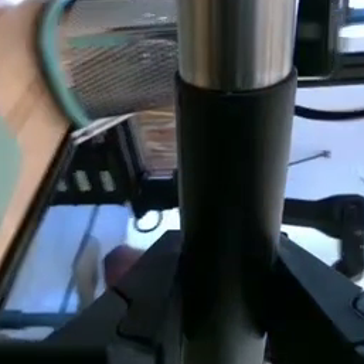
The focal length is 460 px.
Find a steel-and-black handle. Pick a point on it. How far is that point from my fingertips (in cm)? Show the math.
Where the fingertips would meet: at (219, 252), depth: about 11.0 cm
Steel-and-black handle: at (237, 81), depth: about 6.6 cm
Ahead = object depth - fingertip depth = 6.6 - 11.0 = -4.4 cm
Right of the fingertips: about -0.1 cm
Down from the fingertips: about -3.2 cm
Distance = sqrt(ahead^2 + right^2 + down^2) = sqrt((-4.4)^2 + (-0.1)^2 + (-3.2)^2) = 5.4 cm
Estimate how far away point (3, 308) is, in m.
0.434
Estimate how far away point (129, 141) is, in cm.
78.4
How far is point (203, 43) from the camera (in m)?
0.064
